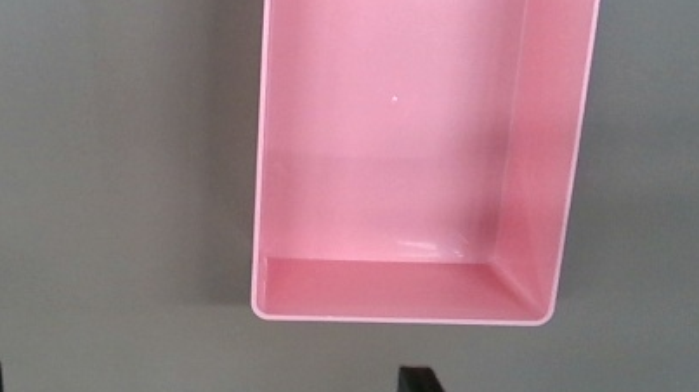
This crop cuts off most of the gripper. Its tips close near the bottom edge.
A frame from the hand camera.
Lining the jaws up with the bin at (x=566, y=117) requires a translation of 0.25 m to the right and 0.03 m up.
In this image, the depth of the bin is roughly 0.50 m.
